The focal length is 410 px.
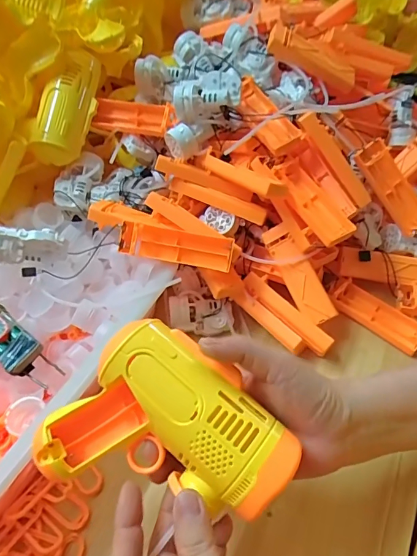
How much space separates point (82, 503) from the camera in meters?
0.344

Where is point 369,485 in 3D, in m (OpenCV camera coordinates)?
(0.130, 0.167, 0.333)

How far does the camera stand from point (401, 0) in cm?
77.1

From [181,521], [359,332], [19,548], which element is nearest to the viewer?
[181,521]

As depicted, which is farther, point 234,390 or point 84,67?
point 84,67

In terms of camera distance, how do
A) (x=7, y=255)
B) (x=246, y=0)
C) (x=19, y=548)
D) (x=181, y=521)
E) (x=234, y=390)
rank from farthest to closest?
(x=246, y=0)
(x=7, y=255)
(x=19, y=548)
(x=234, y=390)
(x=181, y=521)

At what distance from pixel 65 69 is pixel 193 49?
151 millimetres

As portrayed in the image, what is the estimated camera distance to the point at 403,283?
445mm

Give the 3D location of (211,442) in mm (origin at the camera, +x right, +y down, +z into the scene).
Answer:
(2, 95, 241)

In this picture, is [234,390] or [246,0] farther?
[246,0]

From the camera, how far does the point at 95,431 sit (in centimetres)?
28.6

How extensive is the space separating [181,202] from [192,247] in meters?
0.073

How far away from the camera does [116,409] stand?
0.931ft

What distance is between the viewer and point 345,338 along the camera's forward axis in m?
0.424

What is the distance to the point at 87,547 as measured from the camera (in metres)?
0.326

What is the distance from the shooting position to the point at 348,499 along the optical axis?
0.329 metres

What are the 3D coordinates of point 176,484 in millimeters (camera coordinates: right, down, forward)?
(-19, 125, 252)

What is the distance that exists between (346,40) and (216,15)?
169 millimetres

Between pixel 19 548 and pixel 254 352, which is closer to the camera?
pixel 254 352

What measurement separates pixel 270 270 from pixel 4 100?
36.9 centimetres

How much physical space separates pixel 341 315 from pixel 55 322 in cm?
29.0

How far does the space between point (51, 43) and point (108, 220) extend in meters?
0.204

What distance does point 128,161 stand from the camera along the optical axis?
489 millimetres
